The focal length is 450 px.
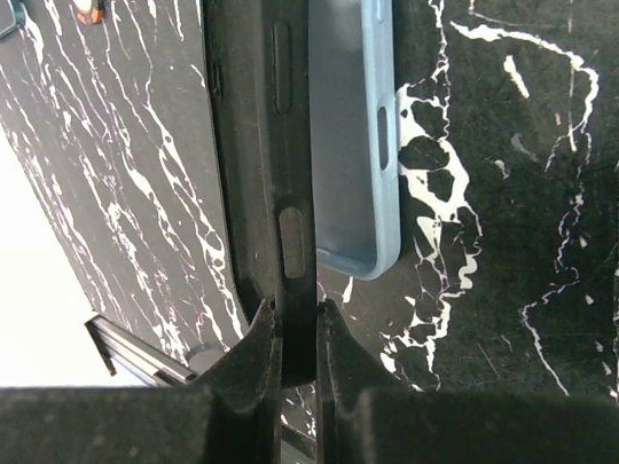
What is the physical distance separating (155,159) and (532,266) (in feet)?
0.712

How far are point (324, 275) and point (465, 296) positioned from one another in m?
0.068

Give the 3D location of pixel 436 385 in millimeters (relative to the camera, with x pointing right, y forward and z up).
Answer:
(51, 178, -62)

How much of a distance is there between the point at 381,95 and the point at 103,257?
389 mm

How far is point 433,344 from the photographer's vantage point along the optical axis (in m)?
0.169

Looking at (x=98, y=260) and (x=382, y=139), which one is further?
(x=98, y=260)

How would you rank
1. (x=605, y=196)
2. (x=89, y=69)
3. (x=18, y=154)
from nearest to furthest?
(x=605, y=196) → (x=89, y=69) → (x=18, y=154)

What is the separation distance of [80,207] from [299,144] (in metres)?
0.389

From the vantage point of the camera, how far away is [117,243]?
39.0cm

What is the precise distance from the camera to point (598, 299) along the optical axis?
0.390ft

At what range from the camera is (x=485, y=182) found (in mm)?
128

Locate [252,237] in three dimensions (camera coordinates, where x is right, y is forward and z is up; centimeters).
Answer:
(-2.2, 17.2, -0.2)

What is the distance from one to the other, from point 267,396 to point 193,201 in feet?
0.655

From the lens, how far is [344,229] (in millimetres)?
174

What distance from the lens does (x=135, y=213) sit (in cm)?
32.9

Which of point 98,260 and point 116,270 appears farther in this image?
point 98,260

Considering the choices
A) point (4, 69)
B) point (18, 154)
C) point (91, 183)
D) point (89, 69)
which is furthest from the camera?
point (18, 154)

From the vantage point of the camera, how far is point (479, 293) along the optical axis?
145mm

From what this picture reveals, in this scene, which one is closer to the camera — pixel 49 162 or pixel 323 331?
pixel 323 331

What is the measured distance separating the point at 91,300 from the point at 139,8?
0.454m

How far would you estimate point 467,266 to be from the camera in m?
0.144

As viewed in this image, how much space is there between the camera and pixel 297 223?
0.348 ft

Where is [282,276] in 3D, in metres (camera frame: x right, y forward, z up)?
(-0.007, 0.110, -0.011)
